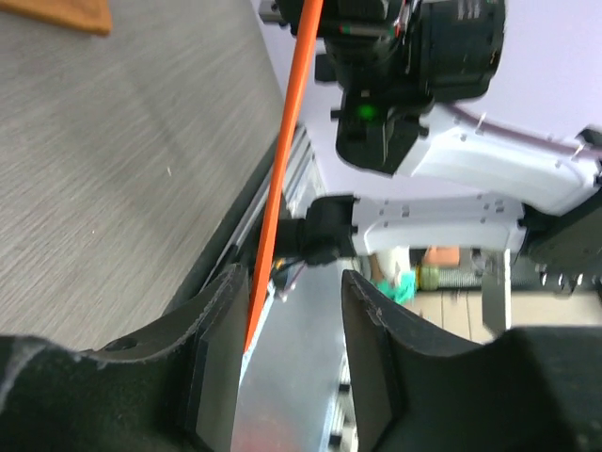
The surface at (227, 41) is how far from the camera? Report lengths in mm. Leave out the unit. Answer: 507
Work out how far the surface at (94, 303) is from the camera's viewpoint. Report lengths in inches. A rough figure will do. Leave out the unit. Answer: 11
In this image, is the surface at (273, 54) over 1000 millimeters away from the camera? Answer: no
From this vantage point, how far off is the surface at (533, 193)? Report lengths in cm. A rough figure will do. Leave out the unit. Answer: 35
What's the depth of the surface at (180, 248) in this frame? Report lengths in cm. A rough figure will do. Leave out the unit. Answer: 39
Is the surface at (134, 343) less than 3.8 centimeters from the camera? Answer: no
